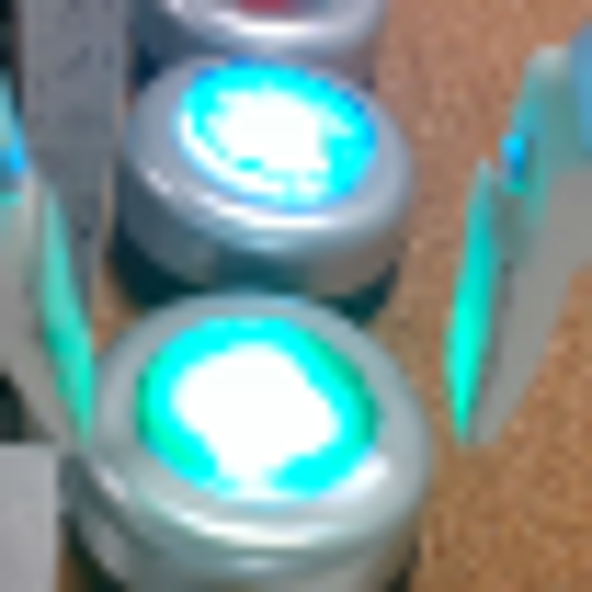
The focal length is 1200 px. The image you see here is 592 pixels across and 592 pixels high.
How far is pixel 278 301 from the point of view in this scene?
23.8 cm

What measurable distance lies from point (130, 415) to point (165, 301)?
0.198 feet

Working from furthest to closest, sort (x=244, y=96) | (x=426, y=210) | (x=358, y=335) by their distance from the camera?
(x=426, y=210)
(x=244, y=96)
(x=358, y=335)

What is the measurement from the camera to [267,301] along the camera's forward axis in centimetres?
23.7

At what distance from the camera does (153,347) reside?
0.225 meters

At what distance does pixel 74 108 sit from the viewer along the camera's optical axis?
129.3 cm

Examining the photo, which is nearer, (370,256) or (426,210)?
(370,256)

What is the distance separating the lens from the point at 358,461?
21.3 centimetres

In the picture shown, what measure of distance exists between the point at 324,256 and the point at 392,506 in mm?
66

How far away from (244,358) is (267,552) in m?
0.040

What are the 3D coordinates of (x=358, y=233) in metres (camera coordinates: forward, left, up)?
(0.259, -0.014, 0.013)

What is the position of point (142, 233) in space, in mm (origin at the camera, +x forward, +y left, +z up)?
(265, 34, 14)

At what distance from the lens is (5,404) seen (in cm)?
181.6

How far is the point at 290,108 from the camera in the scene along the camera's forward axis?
274 mm

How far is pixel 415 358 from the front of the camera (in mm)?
280

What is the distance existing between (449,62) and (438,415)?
5.62 inches

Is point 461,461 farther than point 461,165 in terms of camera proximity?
No

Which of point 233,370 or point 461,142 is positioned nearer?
point 233,370

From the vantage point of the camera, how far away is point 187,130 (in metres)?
0.264

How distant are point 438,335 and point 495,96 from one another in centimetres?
10.6

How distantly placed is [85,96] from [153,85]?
1.041 metres

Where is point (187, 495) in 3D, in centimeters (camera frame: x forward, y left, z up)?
(20.4, 1.9, -3.4)

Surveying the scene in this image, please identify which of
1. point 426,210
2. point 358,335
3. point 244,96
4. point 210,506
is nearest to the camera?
point 210,506
